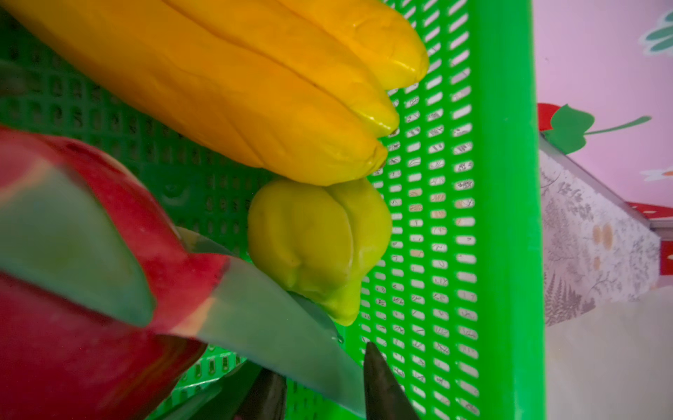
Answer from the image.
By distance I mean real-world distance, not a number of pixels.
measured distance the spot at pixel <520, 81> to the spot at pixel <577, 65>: 0.23 m
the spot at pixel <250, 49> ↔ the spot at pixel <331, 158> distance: 0.05 m
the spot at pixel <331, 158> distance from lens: 0.08 m
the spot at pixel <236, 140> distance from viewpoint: 0.09 m
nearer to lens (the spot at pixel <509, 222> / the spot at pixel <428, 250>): The spot at pixel <509, 222>
